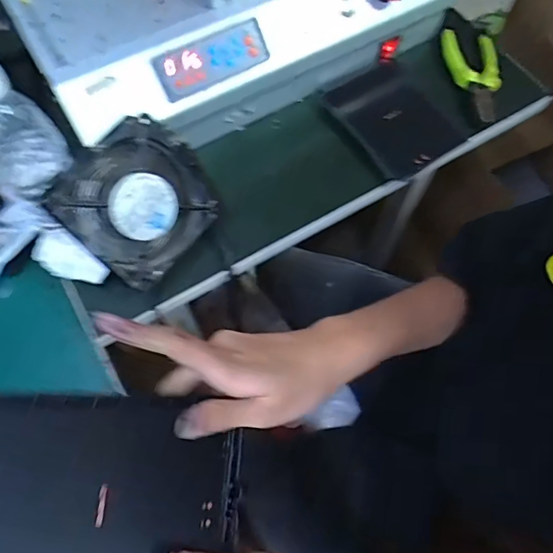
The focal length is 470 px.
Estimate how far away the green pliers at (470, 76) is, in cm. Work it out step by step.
Opposite edges: (452, 29), (486, 124)
True size across the view ≈ 11.9 cm
Apparent size = √((486 - 452)² + (124 - 29)²) = 101 px
Depth = focal length × true size / apparent size = 470 × 11.9 / 101 = 55.4 cm
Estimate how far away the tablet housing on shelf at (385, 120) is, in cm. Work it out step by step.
Opposite edges: (355, 77), (431, 162)
True size across the view ≈ 13.1 cm
Apparent size = √((431 - 355)² + (162 - 77)²) = 114 px
Depth = focal length × true size / apparent size = 470 × 13.1 / 114 = 54.0 cm
